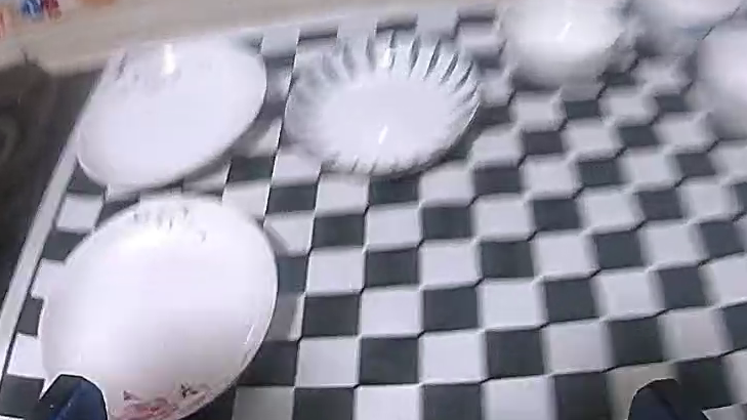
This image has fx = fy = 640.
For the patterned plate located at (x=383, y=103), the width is 7.1 inches.
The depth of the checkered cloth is 17.0 inches.
